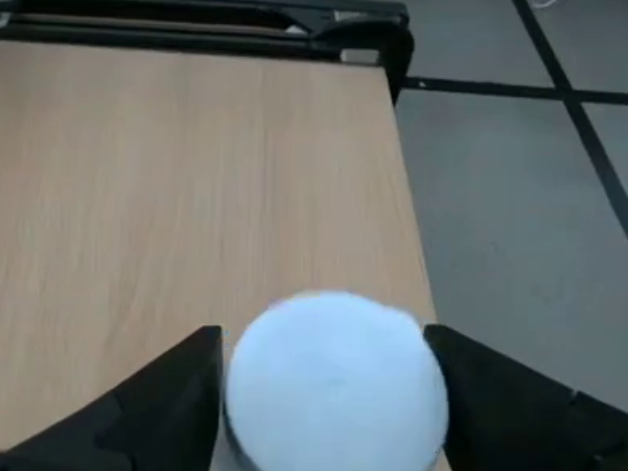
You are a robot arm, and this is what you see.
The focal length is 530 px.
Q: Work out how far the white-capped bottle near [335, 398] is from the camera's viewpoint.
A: approx. 8.6 centimeters
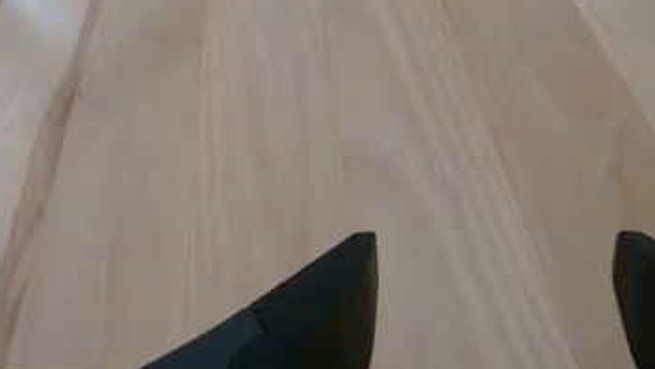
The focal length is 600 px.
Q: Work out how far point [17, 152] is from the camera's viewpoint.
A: approx. 22.5 centimeters
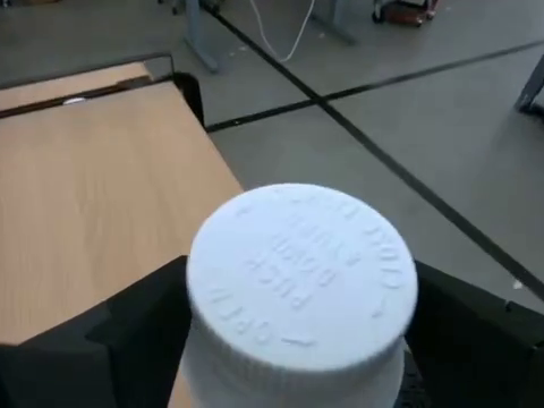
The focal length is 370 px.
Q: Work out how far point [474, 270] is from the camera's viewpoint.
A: approx. 140.7 centimeters
